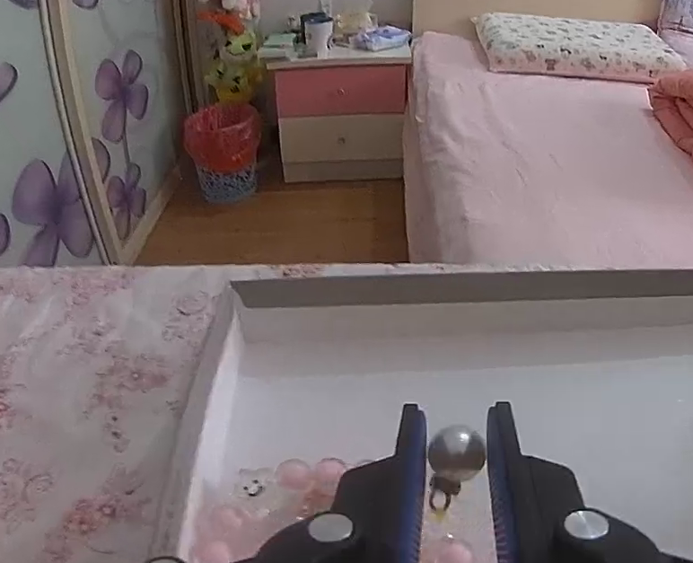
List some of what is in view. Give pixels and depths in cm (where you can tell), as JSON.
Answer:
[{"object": "shallow white tray", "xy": [637, 366], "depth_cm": 21.7}, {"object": "pink bead bracelet", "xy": [296, 483]}, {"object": "nightstand", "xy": [341, 106], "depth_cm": 174.1}, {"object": "pink bed", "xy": [592, 169], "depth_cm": 101.2}, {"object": "silver pearl ring", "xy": [456, 456]}]

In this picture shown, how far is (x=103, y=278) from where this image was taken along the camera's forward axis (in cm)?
30.5

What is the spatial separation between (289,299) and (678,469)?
0.573ft

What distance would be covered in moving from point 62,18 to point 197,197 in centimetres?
87.7

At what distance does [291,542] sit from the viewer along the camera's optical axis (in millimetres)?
72

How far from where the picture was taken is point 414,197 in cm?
131.0

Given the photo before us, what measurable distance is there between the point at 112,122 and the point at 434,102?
0.924 metres

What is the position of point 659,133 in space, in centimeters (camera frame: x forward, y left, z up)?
(116.0, -75.2, 37.3)

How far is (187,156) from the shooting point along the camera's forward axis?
2034mm

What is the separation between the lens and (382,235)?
1628 mm

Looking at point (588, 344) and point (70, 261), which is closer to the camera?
point (588, 344)

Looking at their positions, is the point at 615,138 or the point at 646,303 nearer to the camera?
the point at 646,303

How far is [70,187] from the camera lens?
1.307 metres

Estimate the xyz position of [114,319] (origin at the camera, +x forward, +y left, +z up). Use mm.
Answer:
(275, 124, -19)

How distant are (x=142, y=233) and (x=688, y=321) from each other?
1691 mm

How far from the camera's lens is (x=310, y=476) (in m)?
0.178

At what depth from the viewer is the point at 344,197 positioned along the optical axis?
183.1 centimetres

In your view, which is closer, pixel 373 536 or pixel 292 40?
pixel 373 536
